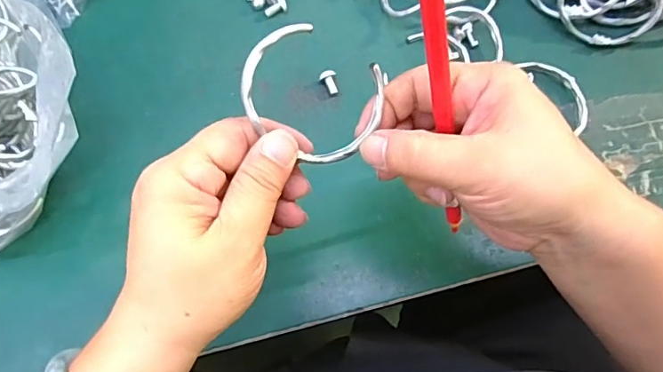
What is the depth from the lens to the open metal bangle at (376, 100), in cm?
22.0
